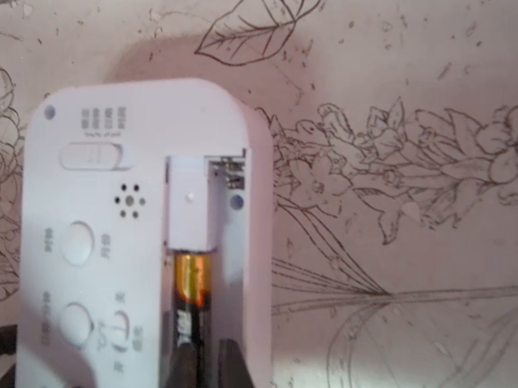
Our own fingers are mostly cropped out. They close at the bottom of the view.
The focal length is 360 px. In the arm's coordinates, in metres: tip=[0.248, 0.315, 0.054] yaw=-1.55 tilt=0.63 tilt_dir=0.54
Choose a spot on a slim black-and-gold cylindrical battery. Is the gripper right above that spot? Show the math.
Slim black-and-gold cylindrical battery: pixel (192, 265)
Spot straight below the gripper: (248, 312)
Gap right in the image ≈ -0.005 m
Gap up in the image ≈ 0.024 m
Image right, in the arm's axes = (cos(yaw), sin(yaw)) = (cos(-1.55), sin(-1.55)) = (0.021, -1.000)
Image up, in the arm's axes = (-sin(yaw), cos(yaw)) = (1.000, 0.021)
Move = gap right × image right + gap up × image up = -0.005 × (0.021, -1.000) + 0.024 × (1.000, 0.021) = (0.024, 0.006) m
Target = tip + move = (0.248, 0.315) + (0.024, 0.006) = (0.272, 0.321) m
Distance to move = √(0.024² + 0.006²) = 0.025 m
Lined up (within 0.02 m)? 0.025 ≥ 0.02, so no
